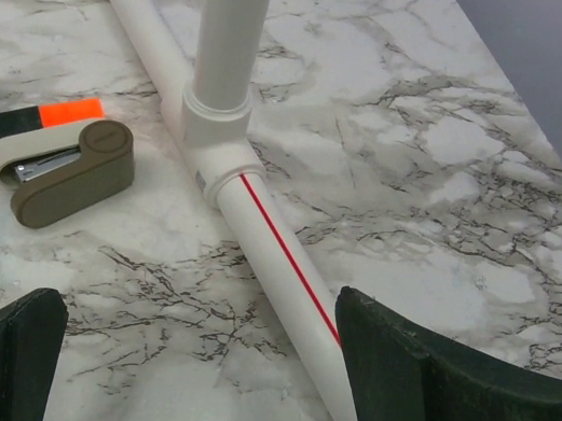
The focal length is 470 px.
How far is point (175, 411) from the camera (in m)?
0.188
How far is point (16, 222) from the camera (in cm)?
22.3
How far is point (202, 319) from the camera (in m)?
0.210
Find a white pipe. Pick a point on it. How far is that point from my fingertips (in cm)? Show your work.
Where the fingertips would meet: pixel (198, 298), depth ≈ 14.9 cm
White pipe: pixel (223, 70), depth ≈ 19.9 cm
Ahead = object depth - fingertip depth = 19.9 - 14.9 = 5.0 cm
Right of the fingertips ≈ 0.9 cm
Down from the fingertips ≈ -9.1 cm
Straight-line distance = √(ahead² + right² + down²) = √(5.0² + 0.9² + (-9.1)²) = 10.4 cm
